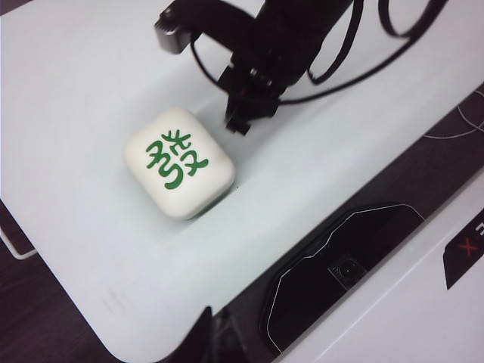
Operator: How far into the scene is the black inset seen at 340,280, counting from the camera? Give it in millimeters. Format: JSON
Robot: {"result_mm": 910}
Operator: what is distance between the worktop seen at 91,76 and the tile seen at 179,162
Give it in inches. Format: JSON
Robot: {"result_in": 7.5}
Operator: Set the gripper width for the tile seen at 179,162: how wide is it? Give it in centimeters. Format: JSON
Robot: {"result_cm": 8.8}
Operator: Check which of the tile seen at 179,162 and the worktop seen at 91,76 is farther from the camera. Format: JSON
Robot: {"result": "worktop"}
